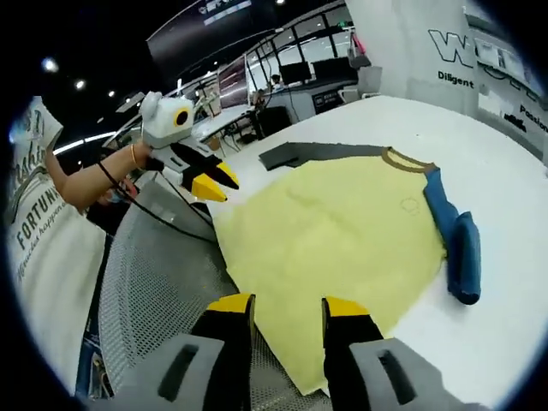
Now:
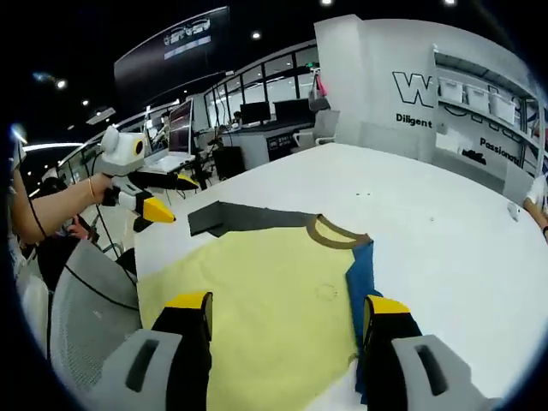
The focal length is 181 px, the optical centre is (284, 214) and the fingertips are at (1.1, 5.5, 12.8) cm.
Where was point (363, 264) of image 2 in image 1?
[435, 185]
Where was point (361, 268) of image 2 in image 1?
[434, 187]
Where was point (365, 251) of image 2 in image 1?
[434, 175]
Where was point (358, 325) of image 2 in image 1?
[442, 230]
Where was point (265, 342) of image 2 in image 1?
[363, 247]
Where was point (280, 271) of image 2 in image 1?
[366, 188]
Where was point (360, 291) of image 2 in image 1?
[438, 203]
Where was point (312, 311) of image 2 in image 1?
[401, 218]
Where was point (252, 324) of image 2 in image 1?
[347, 232]
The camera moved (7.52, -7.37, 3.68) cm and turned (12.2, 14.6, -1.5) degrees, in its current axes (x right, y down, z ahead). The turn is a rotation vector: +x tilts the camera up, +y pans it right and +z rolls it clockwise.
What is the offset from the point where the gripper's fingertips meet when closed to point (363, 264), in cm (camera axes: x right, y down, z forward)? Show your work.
In image 1: (435, 185)
Lens distortion: too large to triangulate
Estimated depth ≈ 27.9 cm
Right of the camera ≈ 13.4 cm
Down from the camera ≈ 8.5 cm
Offset = (right, down, depth) - fingertips = (13.4, 8.5, 27.9) - (1.1, 5.5, 12.8) = (12.3, 3.0, 15.1) cm
If I closed now, would that point be between the fingertips? no
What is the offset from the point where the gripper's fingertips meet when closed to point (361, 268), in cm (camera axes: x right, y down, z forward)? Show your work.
In image 1: (434, 187)
Lens distortion: too large to triangulate
Estimated depth ≈ 27.2 cm
Right of the camera ≈ 12.9 cm
Down from the camera ≈ 9.0 cm
Offset = (right, down, depth) - fingertips = (12.9, 9.0, 27.2) - (1.1, 5.5, 12.8) = (11.8, 3.5, 14.4) cm
If I closed now, would that point be between the fingertips? no
